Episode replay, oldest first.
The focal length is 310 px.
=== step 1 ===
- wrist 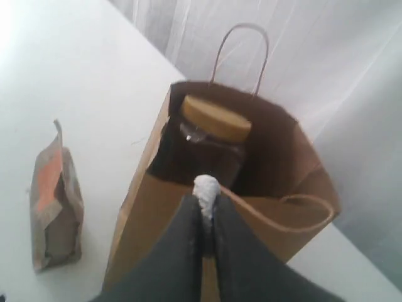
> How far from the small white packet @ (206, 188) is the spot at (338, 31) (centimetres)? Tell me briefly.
Close to 64.3 cm.
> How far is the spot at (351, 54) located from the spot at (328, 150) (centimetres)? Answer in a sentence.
The distance is about 21.5 cm.
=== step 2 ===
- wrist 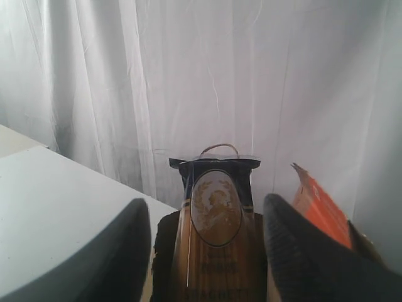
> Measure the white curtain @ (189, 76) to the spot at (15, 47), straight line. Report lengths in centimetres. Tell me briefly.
Straight line: 92.8 cm.
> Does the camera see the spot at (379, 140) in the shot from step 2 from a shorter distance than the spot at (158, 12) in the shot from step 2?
Yes.
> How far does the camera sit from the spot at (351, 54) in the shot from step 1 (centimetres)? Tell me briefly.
Close to 63.3 cm.
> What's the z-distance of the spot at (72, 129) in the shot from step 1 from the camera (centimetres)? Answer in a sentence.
The spot at (72, 129) in the shot from step 1 sits about 65.3 cm away.
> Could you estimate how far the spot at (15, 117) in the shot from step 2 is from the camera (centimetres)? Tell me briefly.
Around 149.0 cm.
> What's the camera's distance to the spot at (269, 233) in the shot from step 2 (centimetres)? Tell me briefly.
Maybe 10.9 cm.
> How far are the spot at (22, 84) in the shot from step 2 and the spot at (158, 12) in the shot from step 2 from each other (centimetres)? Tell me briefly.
Close to 90.0 cm.
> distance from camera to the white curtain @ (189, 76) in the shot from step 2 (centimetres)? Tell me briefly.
Close to 72.4 cm.
